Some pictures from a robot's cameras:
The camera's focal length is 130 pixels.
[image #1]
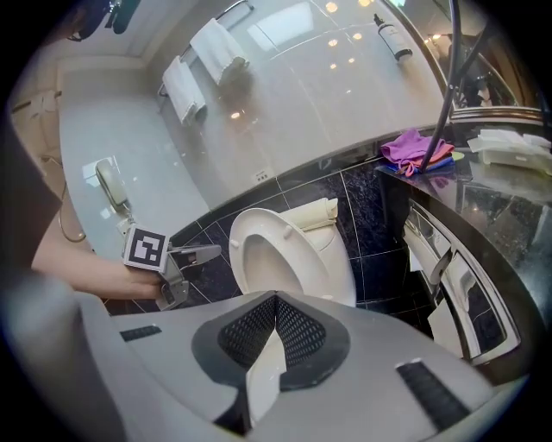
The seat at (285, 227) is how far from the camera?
34.7 centimetres
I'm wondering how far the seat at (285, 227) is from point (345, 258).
29.5 centimetres
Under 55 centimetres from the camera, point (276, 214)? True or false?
True
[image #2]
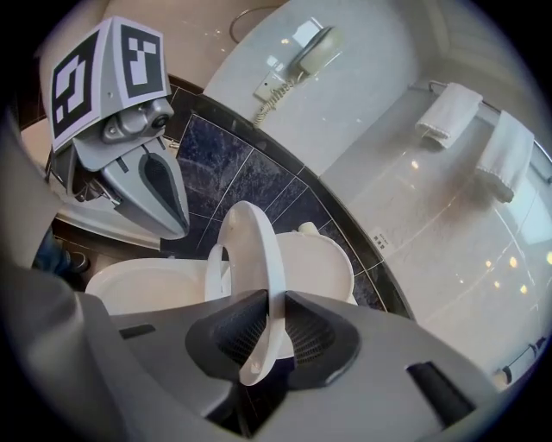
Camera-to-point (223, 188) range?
52.2 centimetres
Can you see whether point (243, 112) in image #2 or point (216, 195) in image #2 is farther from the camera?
Point (216, 195) in image #2
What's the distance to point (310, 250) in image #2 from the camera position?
33.6 centimetres
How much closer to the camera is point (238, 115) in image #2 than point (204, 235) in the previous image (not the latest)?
32.9 centimetres
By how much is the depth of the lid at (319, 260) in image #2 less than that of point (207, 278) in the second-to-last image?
29.3 centimetres
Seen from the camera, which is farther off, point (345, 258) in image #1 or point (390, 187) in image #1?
Point (345, 258) in image #1
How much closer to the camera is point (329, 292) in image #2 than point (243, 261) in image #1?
18.8 centimetres
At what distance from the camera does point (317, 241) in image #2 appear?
32.9 centimetres
